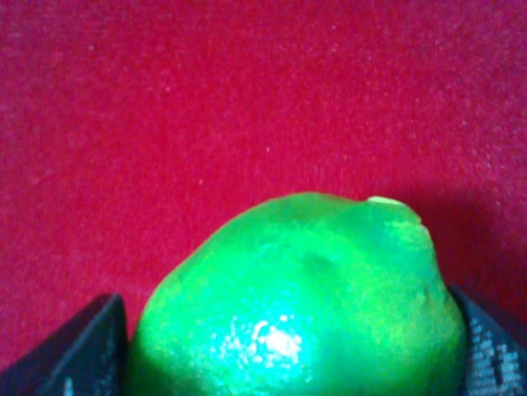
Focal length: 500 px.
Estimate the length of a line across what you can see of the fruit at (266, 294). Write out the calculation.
Physical span ~ 5.8 cm
Edge pixels: (152, 294), (450, 294)
Apparent span = 450 - 152 = 298 px
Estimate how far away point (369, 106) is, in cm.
18.4
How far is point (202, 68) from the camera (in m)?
0.184
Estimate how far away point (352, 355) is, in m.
0.081
